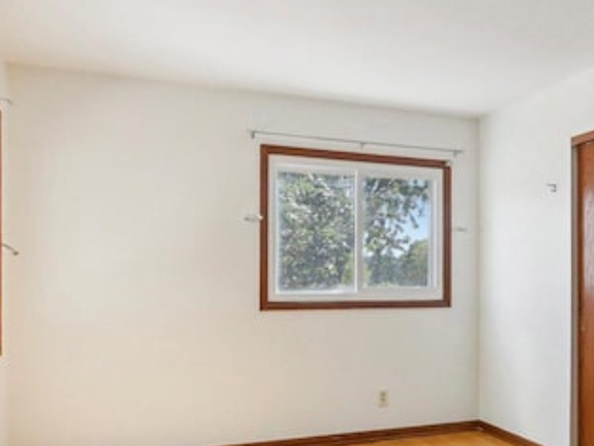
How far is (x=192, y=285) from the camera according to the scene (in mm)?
4371

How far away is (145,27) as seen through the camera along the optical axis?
349cm

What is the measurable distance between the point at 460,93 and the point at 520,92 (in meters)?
0.42

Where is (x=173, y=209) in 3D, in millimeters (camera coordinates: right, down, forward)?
(-778, -74, 4382)

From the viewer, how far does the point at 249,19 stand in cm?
330

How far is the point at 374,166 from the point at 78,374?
2429mm

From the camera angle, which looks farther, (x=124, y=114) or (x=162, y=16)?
(x=124, y=114)

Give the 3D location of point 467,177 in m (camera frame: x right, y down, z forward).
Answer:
(1.36, -0.36, 4.97)

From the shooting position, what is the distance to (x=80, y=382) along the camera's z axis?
13.6 ft

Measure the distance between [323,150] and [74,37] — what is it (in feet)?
5.64

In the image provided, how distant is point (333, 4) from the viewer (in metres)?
3.06

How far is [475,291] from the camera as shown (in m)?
4.92

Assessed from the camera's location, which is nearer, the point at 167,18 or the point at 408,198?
the point at 167,18

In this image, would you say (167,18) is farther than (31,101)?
No

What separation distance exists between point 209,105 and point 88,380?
193 cm

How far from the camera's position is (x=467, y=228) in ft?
16.2

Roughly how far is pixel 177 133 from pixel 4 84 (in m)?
0.98

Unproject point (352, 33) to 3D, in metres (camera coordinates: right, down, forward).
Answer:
(0.30, -0.98, 3.39)

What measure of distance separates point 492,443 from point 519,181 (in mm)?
1918

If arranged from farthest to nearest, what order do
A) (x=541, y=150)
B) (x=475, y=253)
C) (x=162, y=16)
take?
(x=475, y=253), (x=541, y=150), (x=162, y=16)

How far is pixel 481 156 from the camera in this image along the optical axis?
4969 mm

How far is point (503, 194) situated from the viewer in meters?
4.63

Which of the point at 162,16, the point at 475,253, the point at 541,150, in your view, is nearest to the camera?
the point at 162,16
